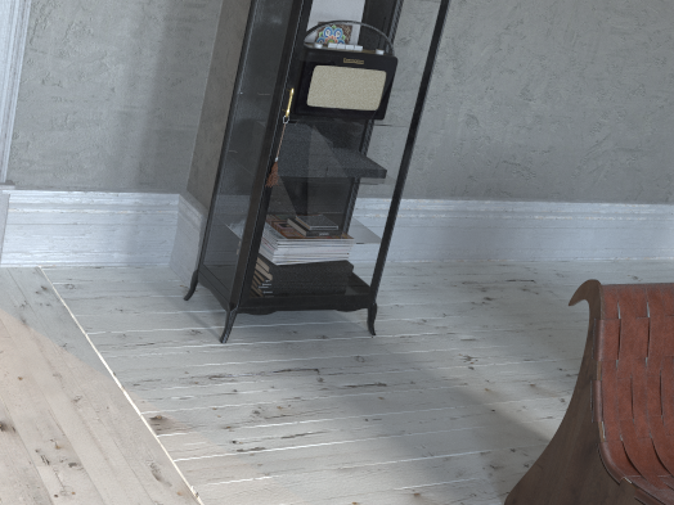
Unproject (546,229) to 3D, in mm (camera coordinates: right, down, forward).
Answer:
(933, -107, 5149)

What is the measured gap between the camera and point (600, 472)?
2877mm

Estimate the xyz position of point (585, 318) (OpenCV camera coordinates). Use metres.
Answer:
(1.00, 0.26, 4.65)

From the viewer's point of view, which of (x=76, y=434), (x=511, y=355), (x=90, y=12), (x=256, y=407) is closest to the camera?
(x=76, y=434)

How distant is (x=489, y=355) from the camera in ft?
13.4

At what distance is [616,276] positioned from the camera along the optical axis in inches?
205

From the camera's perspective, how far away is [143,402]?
3.25m

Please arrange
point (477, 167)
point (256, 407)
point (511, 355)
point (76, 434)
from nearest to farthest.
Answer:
1. point (76, 434)
2. point (256, 407)
3. point (511, 355)
4. point (477, 167)

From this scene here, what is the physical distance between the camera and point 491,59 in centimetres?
461

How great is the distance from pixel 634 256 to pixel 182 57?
2.64 meters

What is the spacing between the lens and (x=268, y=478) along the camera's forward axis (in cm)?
304

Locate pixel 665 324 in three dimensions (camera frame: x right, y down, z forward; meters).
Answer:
(0.84, 0.18, 2.99)

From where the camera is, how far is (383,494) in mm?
3102

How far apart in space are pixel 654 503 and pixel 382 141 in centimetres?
148

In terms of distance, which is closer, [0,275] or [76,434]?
[76,434]

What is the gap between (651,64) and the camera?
5.08 metres

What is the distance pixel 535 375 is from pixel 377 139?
1024 mm

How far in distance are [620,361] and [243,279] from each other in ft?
4.15

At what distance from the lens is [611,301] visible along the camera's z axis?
289 centimetres

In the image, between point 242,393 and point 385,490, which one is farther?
point 242,393

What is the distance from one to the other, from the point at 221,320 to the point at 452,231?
1.37 metres

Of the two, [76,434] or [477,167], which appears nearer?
[76,434]

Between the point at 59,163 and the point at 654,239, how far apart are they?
302cm
